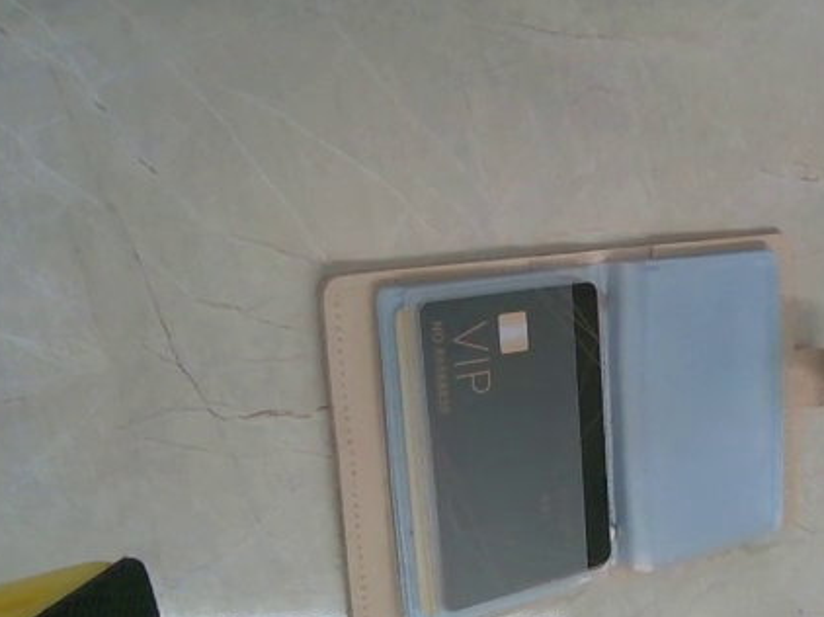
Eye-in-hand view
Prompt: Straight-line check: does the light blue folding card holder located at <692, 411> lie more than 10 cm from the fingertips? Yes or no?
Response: yes

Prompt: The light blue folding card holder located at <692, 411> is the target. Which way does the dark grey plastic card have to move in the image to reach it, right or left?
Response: right

